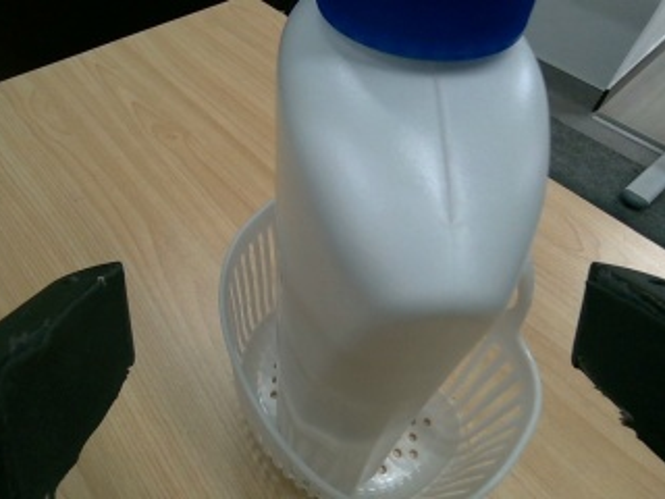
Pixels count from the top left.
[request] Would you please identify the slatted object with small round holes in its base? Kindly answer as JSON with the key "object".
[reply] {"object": "basket"}
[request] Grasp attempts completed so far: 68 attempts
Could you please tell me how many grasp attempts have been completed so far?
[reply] So far, 68 grasp attempts have been completed.
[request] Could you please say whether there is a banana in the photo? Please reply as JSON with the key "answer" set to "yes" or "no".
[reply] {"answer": "no"}
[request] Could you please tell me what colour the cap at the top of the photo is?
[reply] The cap is blue.
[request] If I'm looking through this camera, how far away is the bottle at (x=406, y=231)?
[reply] 6.7cm
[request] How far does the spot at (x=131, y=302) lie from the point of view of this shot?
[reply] 27.3cm
